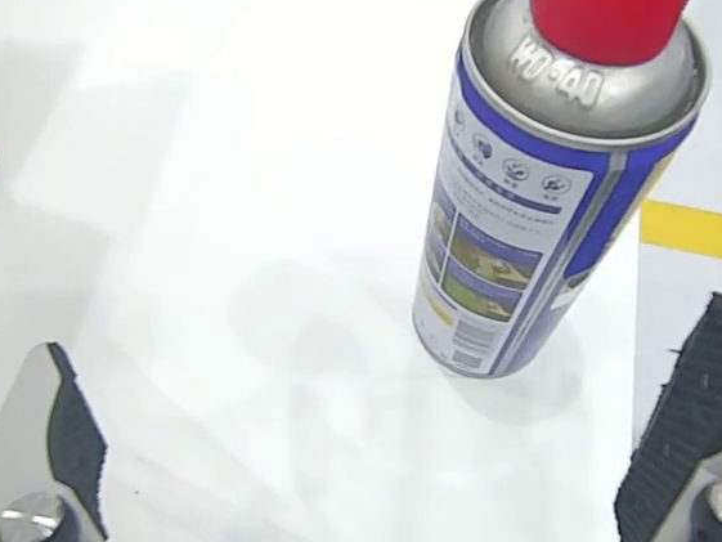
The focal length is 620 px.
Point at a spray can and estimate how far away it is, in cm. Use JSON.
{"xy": [578, 88], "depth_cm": 13.9}
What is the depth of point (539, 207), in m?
0.16
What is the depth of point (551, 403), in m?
0.27
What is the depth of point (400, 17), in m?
0.38
